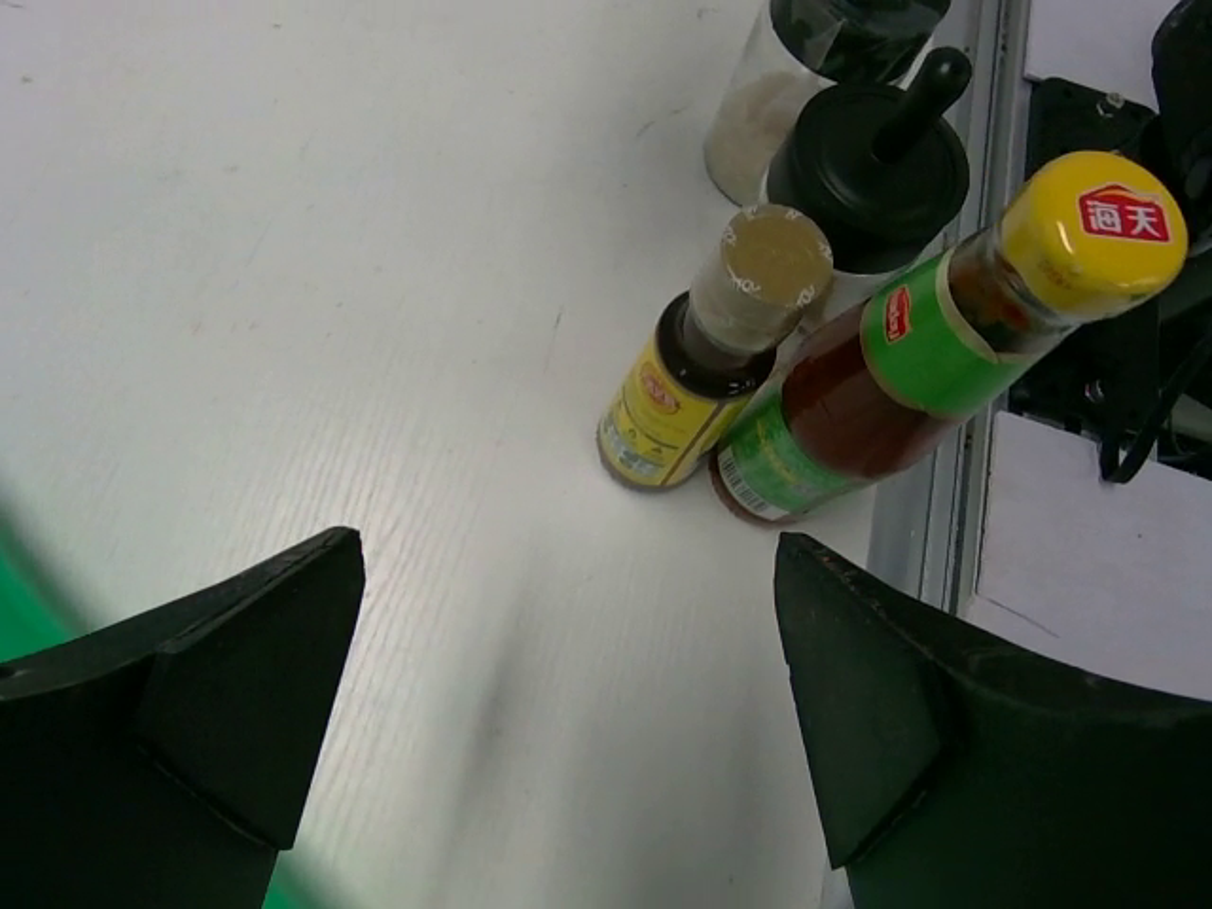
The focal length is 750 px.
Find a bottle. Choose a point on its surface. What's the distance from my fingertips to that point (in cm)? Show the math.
Where the fingertips would meet: at (564, 545), depth ≈ 14.9 cm
Bottle: at (1091, 237), depth ≈ 14.2 cm
Forward = object depth - fingertip depth = 14.2 - 14.9 = -0.7 cm
Right of the fingertips ≈ 10.2 cm
Down from the fingertips ≈ -6.0 cm
Total distance = sqrt(forward^2 + right^2 + down^2) = sqrt((-0.7)^2 + 10.2^2 + (-6.0)^2) = 11.9 cm
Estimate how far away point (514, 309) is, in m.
0.33
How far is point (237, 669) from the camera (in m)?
0.10
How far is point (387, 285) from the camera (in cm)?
32.2
